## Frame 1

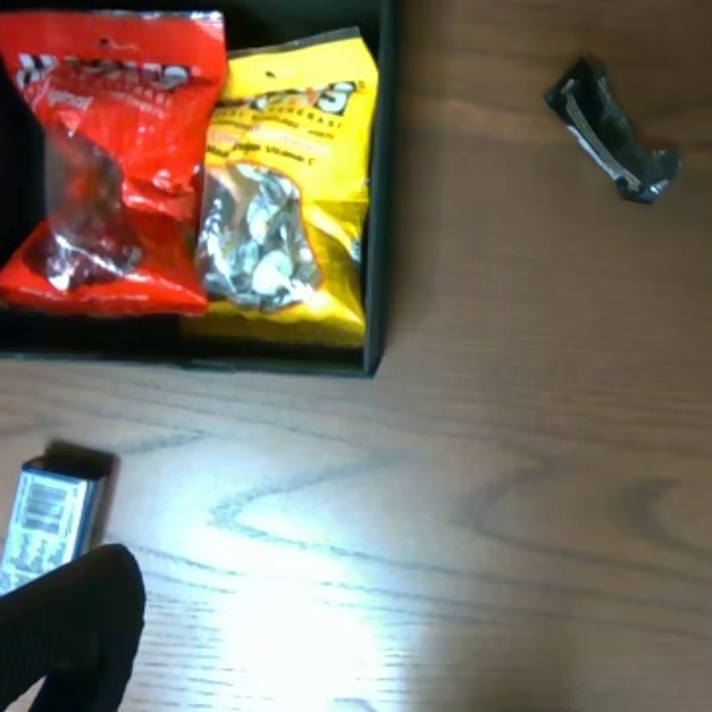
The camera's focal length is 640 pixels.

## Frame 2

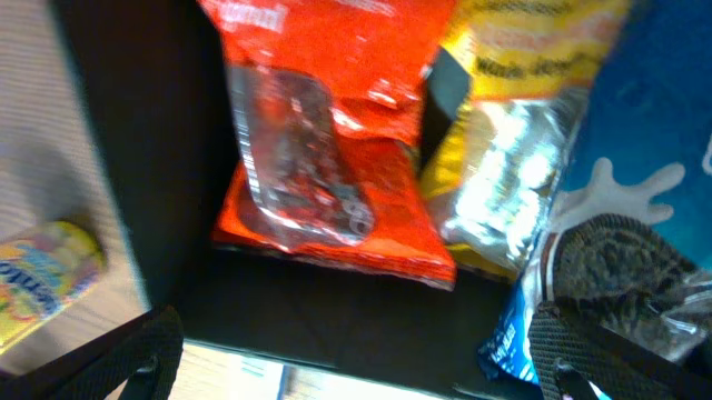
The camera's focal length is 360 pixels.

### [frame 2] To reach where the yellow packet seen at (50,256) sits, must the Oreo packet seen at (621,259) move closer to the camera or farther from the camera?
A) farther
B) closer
A) farther

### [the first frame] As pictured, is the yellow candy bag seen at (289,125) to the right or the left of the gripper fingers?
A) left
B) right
A) left

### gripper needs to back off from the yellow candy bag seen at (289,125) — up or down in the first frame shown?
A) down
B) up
A) down

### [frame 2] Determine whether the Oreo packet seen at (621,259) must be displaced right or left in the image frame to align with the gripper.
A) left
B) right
A) left

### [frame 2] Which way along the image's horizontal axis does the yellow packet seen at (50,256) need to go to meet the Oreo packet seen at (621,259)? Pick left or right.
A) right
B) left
A) right

